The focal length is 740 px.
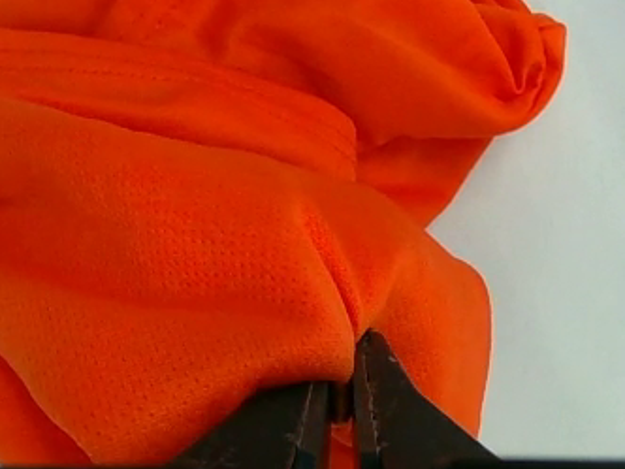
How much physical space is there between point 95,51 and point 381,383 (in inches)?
5.55

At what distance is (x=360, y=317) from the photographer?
0.422 ft

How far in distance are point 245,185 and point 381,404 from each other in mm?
50

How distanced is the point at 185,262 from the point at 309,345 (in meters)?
0.026

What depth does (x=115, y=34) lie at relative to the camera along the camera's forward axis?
22.6cm

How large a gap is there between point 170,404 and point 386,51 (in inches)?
6.20

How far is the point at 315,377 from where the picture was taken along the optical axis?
0.113 meters

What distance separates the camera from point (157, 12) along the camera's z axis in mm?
229

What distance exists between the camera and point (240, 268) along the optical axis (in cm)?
12.0

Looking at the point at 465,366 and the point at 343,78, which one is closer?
the point at 465,366

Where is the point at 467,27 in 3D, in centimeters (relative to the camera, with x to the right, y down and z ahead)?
(5.1, -6.8, 24.3)

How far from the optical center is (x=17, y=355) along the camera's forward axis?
12.8cm

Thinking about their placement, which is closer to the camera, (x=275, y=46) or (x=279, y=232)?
(x=279, y=232)

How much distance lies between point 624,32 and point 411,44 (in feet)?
0.498

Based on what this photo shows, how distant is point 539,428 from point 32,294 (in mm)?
241

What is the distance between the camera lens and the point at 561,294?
0.318 metres

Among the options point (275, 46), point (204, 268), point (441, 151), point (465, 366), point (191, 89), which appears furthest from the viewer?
point (441, 151)

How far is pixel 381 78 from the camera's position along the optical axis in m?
0.236

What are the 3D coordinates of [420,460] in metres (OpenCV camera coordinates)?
(0.012, 0.024, 0.079)

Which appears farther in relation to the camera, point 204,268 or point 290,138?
point 290,138

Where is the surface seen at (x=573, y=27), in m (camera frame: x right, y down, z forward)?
(0.116, -0.092, 0.324)

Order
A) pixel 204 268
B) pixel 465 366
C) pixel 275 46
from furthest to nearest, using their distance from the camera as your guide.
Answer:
pixel 275 46, pixel 465 366, pixel 204 268

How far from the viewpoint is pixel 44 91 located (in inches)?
7.64
